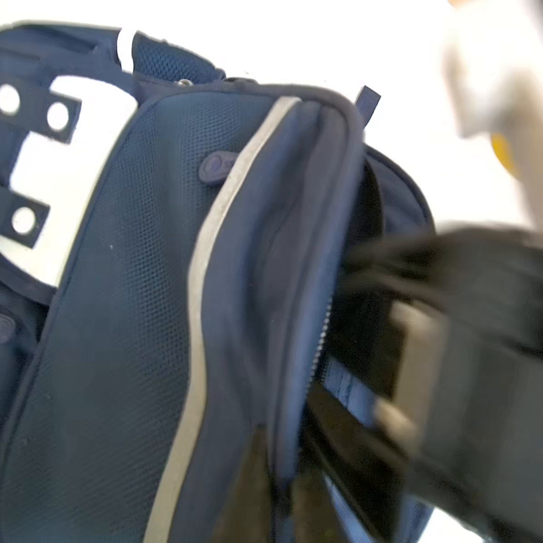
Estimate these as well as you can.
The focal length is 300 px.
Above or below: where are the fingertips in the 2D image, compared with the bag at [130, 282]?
Below.

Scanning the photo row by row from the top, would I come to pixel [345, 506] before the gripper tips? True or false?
False.

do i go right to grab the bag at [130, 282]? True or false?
False.

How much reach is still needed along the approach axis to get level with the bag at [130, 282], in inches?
2.8in.

